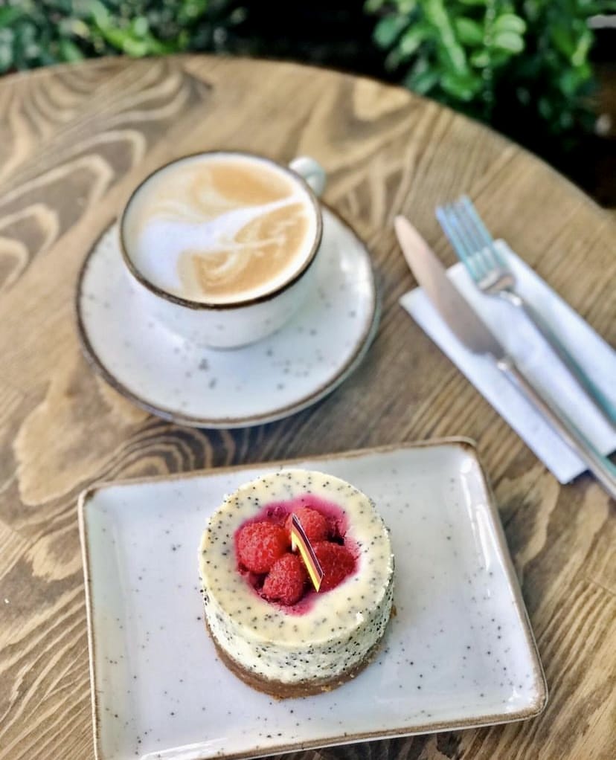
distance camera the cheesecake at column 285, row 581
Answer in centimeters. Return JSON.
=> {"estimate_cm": 50.6}
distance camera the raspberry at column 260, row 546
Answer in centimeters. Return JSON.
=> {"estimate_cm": 51.6}
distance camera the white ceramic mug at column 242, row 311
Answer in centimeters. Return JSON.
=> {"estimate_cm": 57.4}
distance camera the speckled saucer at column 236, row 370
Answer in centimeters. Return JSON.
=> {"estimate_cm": 60.8}
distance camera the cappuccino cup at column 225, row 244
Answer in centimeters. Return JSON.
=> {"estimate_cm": 60.0}
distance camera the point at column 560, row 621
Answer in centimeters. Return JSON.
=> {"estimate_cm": 55.3}
